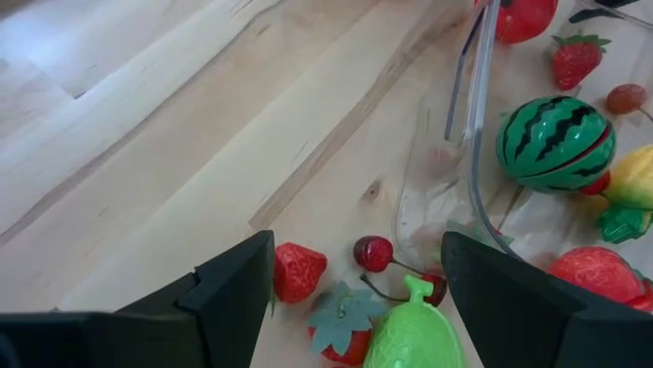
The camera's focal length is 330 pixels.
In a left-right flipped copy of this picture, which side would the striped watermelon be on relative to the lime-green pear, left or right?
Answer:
Left
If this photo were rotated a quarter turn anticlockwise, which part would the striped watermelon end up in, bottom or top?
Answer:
Top
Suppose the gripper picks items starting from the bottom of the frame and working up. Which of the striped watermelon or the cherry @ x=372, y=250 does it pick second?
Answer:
The striped watermelon
